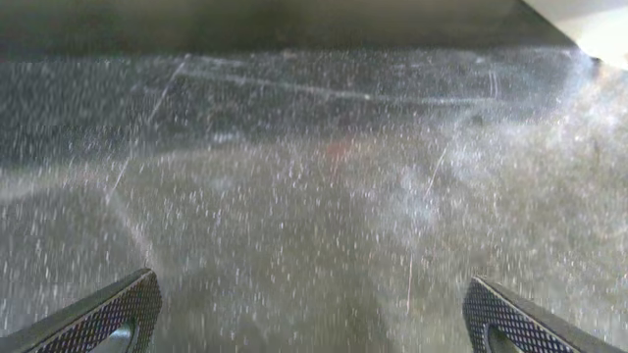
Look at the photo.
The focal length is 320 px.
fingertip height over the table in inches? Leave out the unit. 2.7
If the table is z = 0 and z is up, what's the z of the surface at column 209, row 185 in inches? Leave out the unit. 0.0
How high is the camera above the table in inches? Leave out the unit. 6.5
